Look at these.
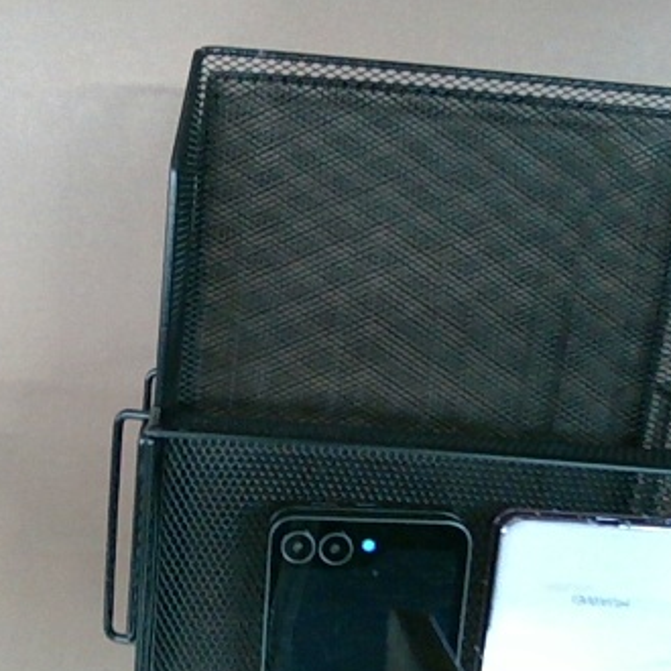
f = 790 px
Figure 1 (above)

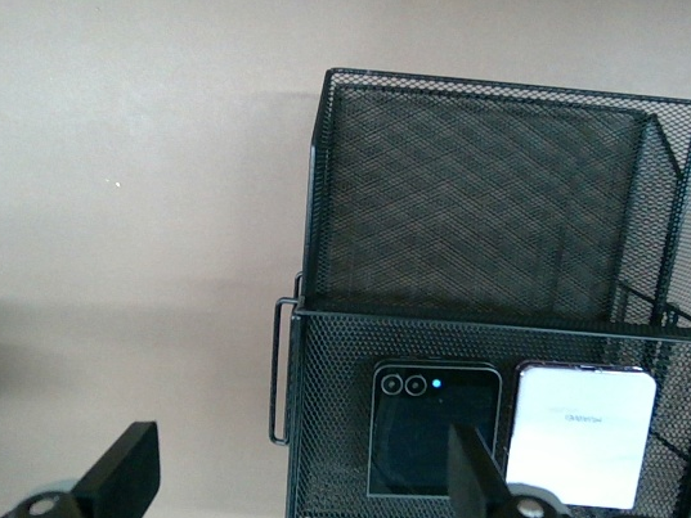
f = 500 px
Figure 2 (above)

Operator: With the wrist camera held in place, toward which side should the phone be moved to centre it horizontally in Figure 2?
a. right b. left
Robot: b. left
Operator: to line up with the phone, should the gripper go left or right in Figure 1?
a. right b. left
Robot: a. right
